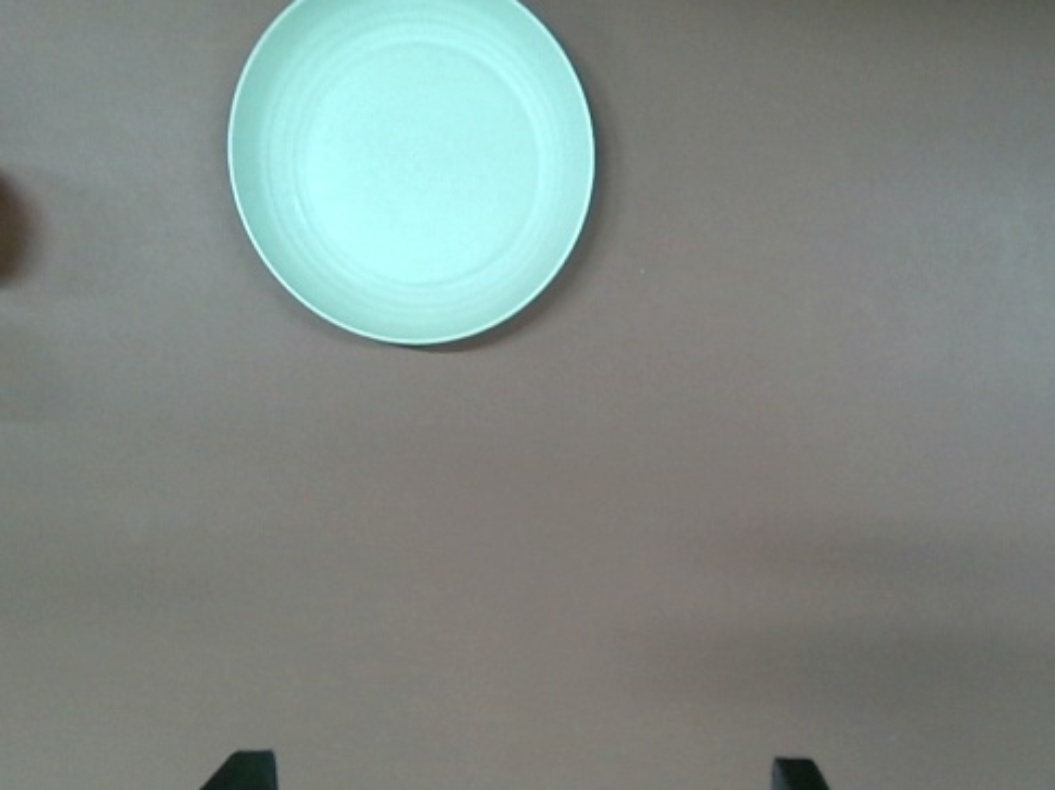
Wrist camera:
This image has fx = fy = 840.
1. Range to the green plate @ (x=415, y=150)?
~53.5 cm
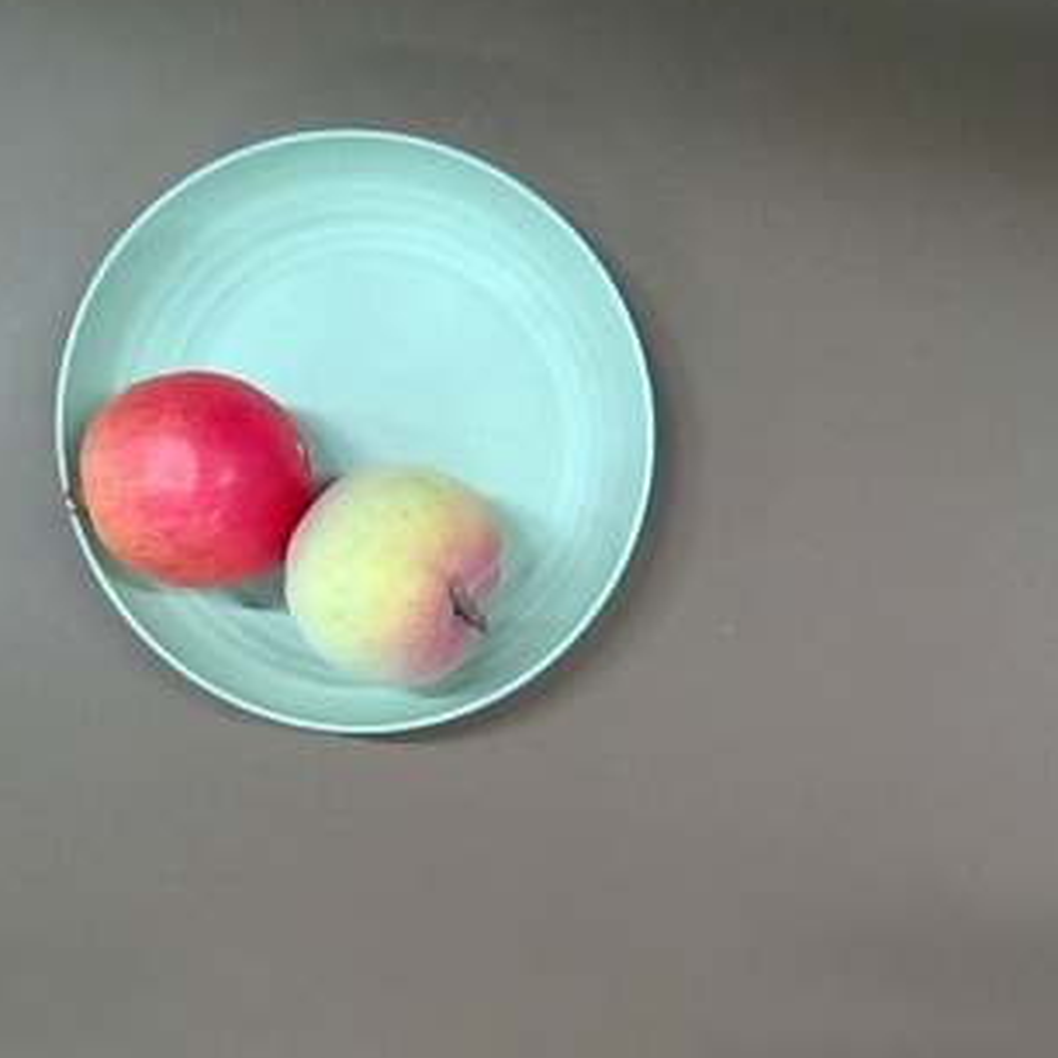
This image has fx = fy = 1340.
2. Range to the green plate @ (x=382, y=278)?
~52.3 cm
